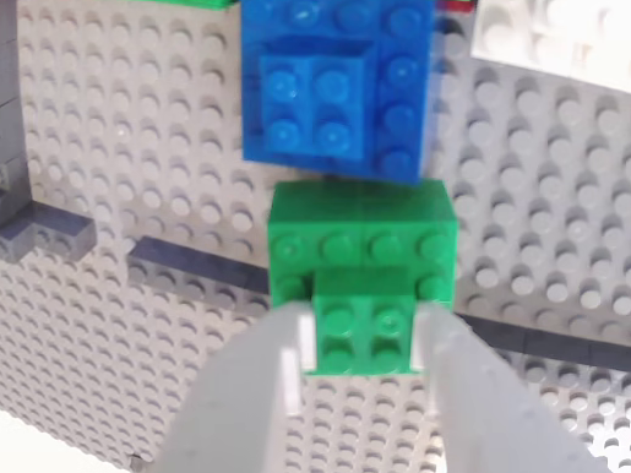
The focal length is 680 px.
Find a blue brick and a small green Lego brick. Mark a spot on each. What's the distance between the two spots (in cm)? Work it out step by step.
Blue brick: pixel (335, 58), depth ≈ 9.6 cm
Small green Lego brick: pixel (365, 305), depth ≈ 11.2 cm
Gap in the image plane ≈ 3.9 cm
Depth gap = 11.2 - 9.6 = 1.6 cm
Straight-line distance = √(gap in the image plane² + depth gap²) = √(3.9² + 1.6²) = 4.2 cm
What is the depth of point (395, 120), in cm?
10.8
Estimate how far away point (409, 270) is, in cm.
11.9
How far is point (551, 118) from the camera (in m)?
0.124
